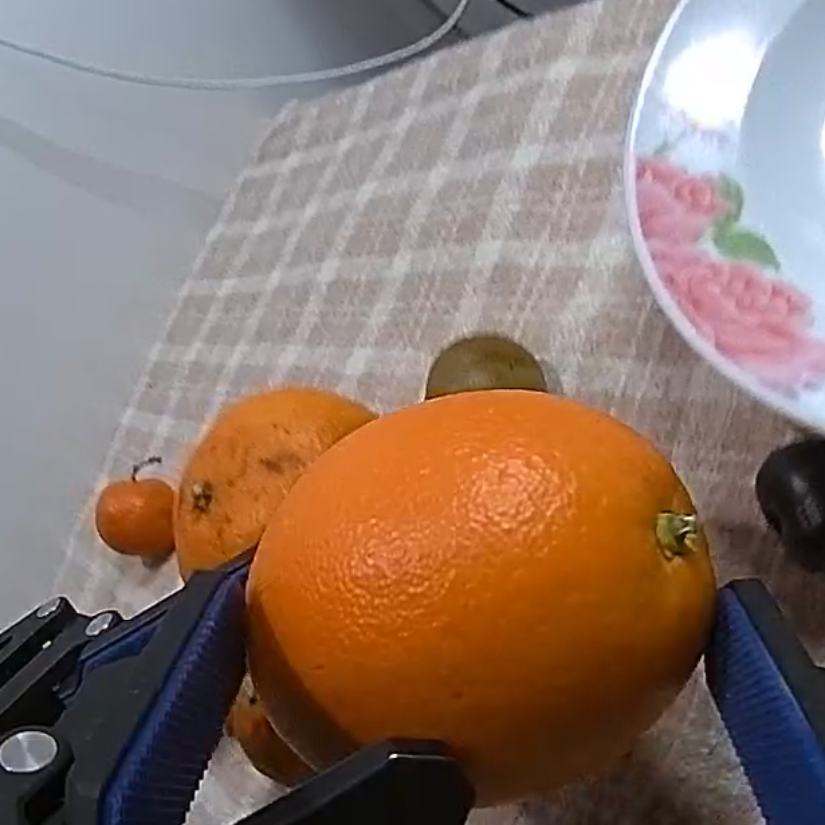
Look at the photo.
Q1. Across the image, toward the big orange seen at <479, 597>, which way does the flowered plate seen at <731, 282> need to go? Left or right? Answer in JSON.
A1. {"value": "left"}

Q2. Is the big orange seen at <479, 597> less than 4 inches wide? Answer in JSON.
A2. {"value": true}

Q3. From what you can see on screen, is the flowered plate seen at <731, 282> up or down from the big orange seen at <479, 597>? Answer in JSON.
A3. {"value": "up"}

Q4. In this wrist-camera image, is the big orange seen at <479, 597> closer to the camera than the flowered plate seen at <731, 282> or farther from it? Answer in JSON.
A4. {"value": "closer"}

